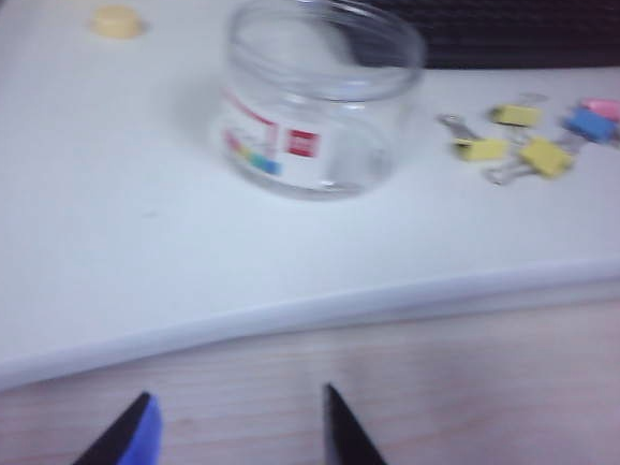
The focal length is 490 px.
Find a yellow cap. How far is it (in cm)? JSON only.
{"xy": [118, 22], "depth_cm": 35.3}
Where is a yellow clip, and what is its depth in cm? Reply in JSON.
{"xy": [544, 156], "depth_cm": 28.8}
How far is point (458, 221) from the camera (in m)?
0.246
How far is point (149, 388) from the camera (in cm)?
22.4
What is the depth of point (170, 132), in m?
0.275
